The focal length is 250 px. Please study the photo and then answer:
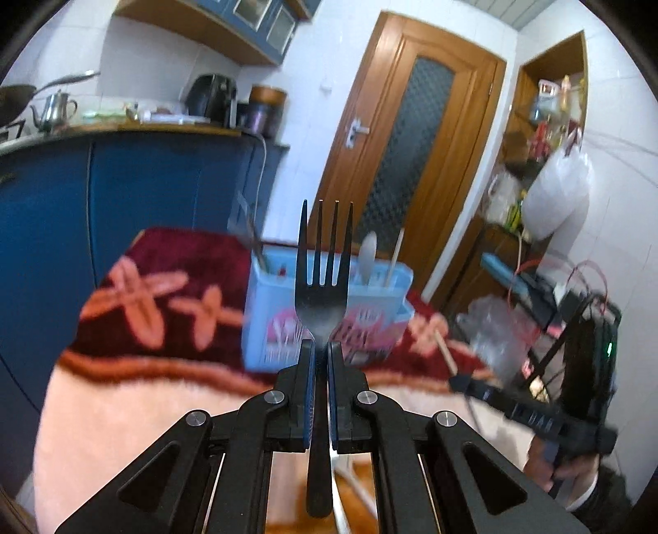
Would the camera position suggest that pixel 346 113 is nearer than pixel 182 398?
No

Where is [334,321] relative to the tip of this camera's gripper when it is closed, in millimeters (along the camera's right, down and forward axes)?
(6, -13, 8)

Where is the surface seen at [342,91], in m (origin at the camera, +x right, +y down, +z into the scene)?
(0.113, -1.140, 1.215)

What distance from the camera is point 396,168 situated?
1322mm

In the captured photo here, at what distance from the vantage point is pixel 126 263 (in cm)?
29.9

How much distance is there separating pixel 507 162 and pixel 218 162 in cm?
140.3

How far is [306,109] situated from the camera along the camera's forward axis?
130.4 centimetres

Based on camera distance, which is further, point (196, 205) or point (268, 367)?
point (196, 205)

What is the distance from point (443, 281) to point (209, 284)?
54.78 inches

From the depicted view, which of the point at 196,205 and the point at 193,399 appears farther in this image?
the point at 196,205

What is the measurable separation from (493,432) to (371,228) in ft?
4.510

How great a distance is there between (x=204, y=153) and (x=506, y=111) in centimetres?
170.2

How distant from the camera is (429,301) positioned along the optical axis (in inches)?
60.27

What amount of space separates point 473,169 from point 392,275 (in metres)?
1.401

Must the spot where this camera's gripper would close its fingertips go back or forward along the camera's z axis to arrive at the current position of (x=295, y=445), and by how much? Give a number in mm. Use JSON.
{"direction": "back", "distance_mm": 65}

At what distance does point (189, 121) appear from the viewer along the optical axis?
692 mm

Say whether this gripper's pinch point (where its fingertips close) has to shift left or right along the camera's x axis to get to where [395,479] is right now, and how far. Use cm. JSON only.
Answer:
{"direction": "right", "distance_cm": 1.7}

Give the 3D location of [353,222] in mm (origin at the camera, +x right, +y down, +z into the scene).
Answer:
(179, -356, 1489)

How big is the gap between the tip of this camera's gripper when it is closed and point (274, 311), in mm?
93

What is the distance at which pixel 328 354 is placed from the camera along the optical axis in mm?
109

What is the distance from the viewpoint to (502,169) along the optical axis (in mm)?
993

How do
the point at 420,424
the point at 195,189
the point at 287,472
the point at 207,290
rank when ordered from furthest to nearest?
the point at 195,189, the point at 207,290, the point at 287,472, the point at 420,424

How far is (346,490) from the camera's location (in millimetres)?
153

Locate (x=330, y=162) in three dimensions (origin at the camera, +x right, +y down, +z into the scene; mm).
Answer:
(42, -696, 1369)

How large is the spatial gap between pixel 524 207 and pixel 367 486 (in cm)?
82.9

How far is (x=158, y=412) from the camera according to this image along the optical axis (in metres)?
0.158

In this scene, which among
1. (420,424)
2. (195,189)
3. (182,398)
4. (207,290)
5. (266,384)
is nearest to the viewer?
(420,424)
